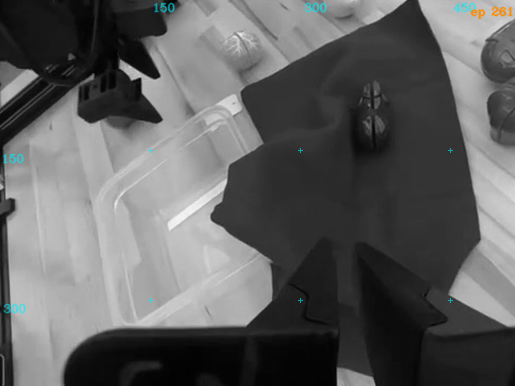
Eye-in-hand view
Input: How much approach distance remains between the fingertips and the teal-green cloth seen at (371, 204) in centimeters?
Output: about 19.4 centimetres
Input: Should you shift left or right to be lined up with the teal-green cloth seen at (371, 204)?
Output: right
